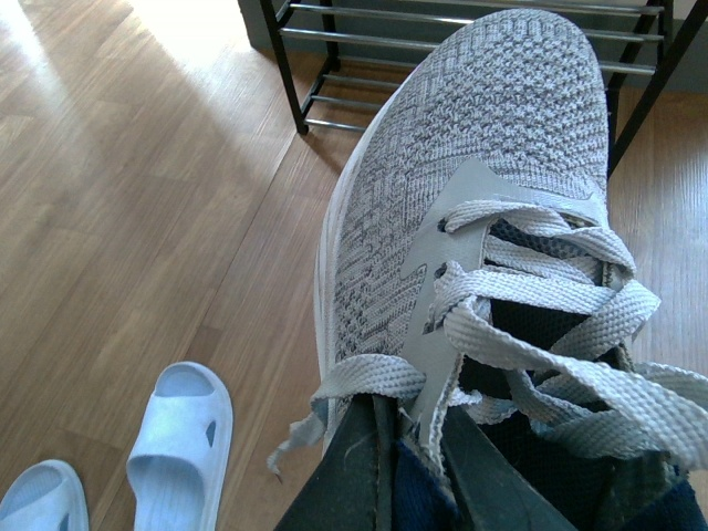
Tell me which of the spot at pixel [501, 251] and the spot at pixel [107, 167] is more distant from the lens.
The spot at pixel [107, 167].
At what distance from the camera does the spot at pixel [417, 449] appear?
Around 7.2 centimetres.
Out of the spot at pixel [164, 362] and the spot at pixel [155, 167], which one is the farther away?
The spot at pixel [155, 167].
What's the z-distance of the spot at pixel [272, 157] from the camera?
Around 76.8 centimetres.
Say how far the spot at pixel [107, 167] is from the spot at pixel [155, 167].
Around 10.0 centimetres.
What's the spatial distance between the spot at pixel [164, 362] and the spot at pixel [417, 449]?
Around 59.3 centimetres.
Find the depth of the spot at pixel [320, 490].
Around 6.0 centimetres.
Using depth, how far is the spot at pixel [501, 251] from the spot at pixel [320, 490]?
Around 6.4 centimetres.
